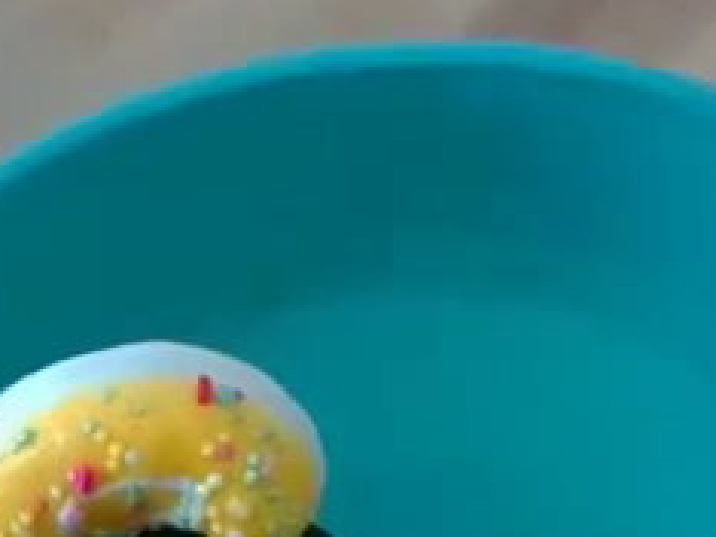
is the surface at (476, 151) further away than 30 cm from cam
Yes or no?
No.
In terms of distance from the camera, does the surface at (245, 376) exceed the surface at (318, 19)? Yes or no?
No.
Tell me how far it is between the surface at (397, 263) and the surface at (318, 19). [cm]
4.0 cm.
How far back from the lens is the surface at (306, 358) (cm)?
14.8 cm.
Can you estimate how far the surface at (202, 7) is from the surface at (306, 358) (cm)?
5.6 cm.
